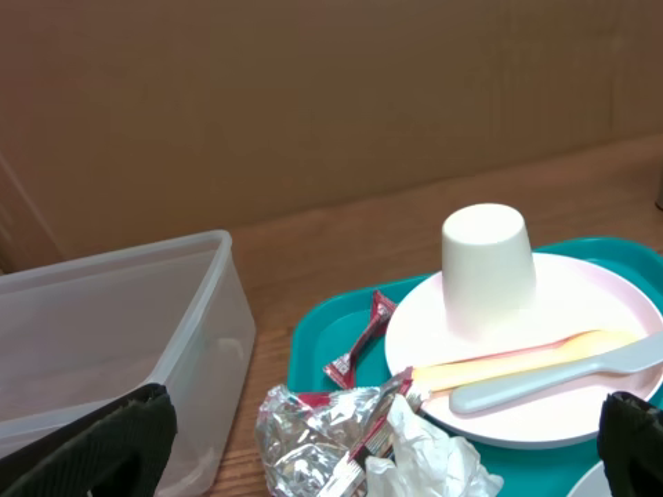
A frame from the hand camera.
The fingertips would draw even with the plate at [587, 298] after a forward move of 21.9 cm.
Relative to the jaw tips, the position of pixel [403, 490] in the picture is lower.
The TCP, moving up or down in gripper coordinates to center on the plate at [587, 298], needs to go 11.1 cm down.
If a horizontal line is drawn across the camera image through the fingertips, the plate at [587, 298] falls above it.
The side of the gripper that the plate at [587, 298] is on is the right.
